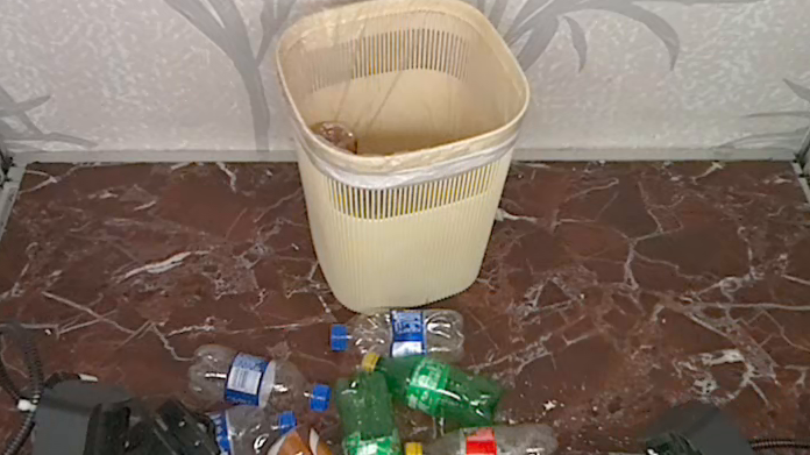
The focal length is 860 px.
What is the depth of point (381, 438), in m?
0.90
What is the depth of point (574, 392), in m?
1.00
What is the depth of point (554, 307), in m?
1.08
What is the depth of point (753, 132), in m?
1.27
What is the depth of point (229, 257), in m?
1.13
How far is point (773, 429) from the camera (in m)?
0.97
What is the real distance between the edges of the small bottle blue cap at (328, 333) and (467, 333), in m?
0.17
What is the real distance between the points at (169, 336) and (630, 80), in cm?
71.5
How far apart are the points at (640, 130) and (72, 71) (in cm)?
81.4
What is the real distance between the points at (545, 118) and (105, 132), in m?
0.64
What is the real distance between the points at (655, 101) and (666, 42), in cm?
10.4
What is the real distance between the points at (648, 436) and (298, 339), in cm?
50.3
